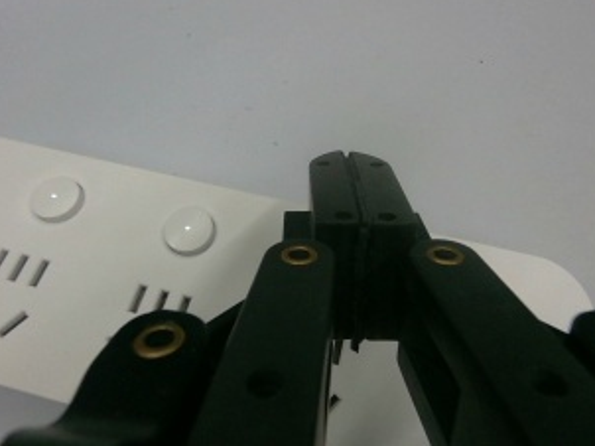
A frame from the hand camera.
To fit around the button, the fingers should spread 0.014 m.
The camera is separated from the button by 0.123 m.
